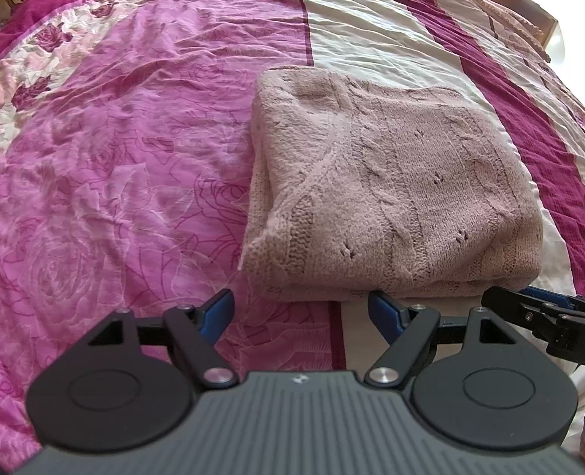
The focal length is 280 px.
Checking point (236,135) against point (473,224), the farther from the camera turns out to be point (236,135).
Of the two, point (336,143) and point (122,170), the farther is point (122,170).
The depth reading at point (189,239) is 18.8 cm.
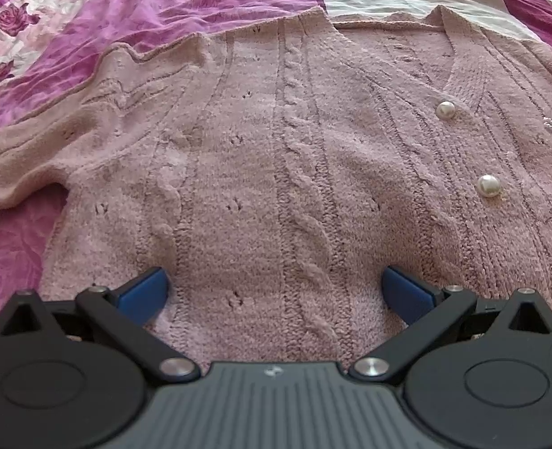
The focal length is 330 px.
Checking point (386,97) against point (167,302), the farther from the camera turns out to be point (386,97).
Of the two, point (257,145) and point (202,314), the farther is point (257,145).
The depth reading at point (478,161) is 16.7 cm.
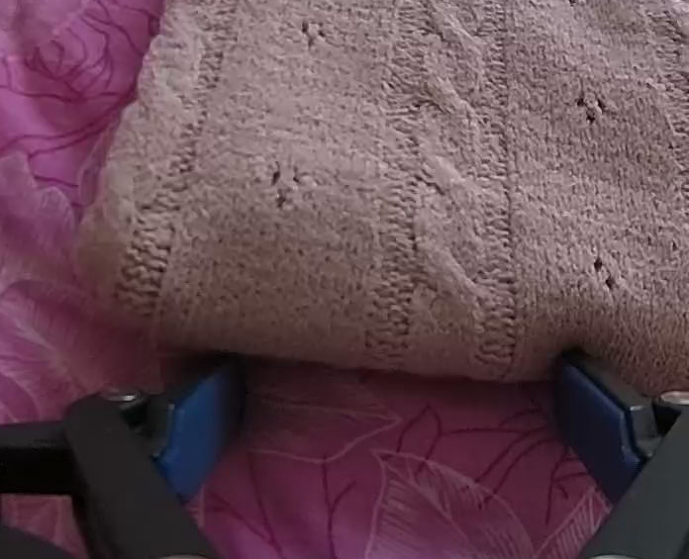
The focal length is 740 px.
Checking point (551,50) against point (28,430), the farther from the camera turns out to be point (551,50).
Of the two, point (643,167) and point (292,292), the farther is point (643,167).
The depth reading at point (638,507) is 7.3 cm.
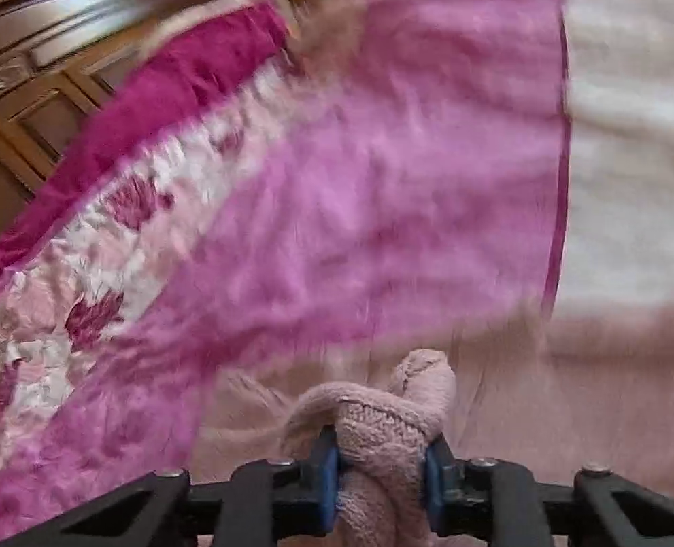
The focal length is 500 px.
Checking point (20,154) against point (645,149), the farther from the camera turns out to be point (20,154).
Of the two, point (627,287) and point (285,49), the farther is point (285,49).
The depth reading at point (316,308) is 38.0 cm.
